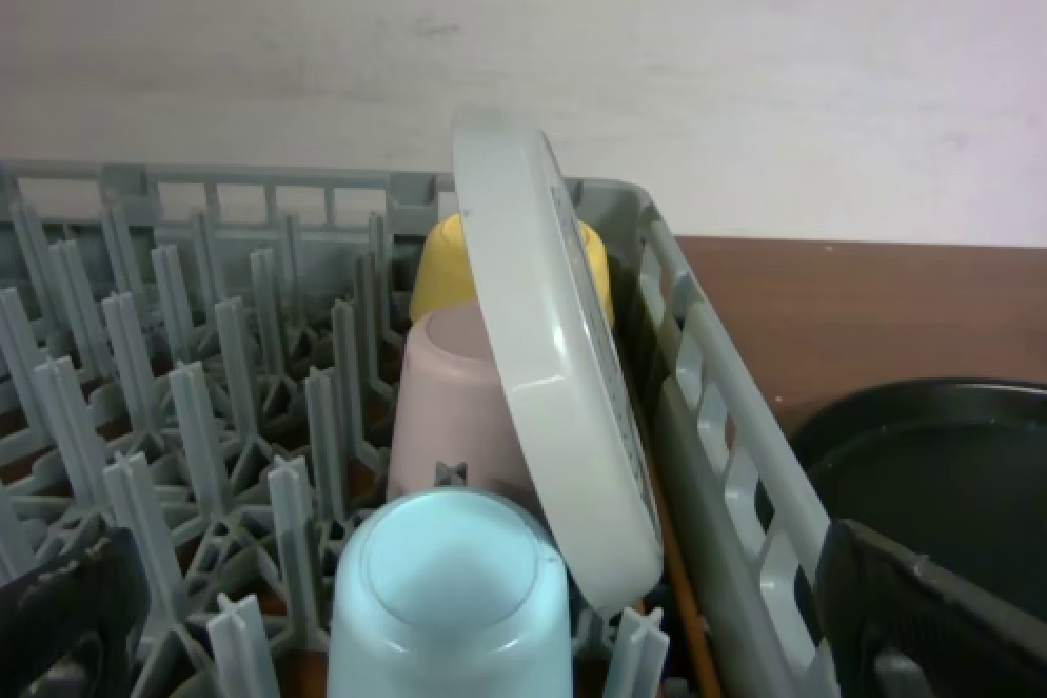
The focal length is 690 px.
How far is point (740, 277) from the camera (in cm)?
56.0
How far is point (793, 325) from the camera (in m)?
0.494
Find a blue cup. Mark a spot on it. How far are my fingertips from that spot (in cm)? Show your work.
Where the fingertips would meet: at (478, 562), depth ≈ 9.5 cm
Blue cup: at (449, 627), depth ≈ 15.4 cm
Ahead = object depth − fingertip depth = 15.4 − 9.5 = 5.9 cm
Right of the fingertips ≈ -0.7 cm
Down from the fingertips ≈ 3.6 cm
Total distance = √(ahead² + right² + down²) = √(5.9² + (-0.7)² + 3.6²) = 6.9 cm
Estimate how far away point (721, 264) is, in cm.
57.8
